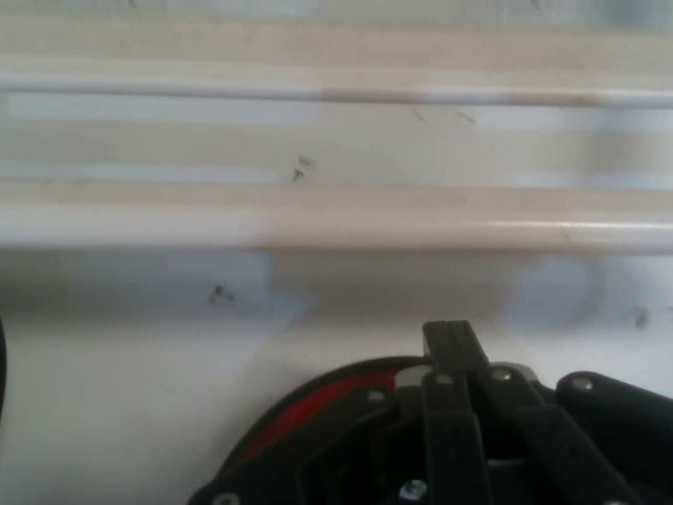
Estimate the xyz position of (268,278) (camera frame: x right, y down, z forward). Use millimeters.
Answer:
(-32, 12, 298)

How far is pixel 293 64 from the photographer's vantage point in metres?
0.164

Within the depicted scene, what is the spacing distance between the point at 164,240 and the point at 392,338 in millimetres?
147

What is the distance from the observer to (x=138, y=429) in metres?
0.276

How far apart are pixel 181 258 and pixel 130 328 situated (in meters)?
0.039

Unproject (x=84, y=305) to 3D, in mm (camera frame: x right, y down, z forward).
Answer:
(-114, 24, 289)

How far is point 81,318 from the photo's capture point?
0.287 meters

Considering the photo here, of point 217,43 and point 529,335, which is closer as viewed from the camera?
point 217,43

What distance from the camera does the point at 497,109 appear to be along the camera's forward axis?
13.06 inches

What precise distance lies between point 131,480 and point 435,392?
0.189 m

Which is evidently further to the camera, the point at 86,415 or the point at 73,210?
the point at 86,415

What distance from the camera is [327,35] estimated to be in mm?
167

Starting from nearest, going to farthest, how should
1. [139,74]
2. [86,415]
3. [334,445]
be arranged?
[334,445], [139,74], [86,415]

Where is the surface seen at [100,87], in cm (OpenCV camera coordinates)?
(-5.9, -4.1, 16.1)

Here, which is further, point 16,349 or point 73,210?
point 16,349

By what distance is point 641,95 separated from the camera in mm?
172

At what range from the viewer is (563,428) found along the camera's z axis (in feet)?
0.359

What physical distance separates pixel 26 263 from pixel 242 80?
0.183m

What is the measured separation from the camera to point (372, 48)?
166mm

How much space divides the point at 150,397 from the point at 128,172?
0.356ft

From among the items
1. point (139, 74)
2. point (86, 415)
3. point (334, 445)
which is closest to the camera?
point (334, 445)

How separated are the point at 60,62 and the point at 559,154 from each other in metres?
0.247

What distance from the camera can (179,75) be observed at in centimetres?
16.1
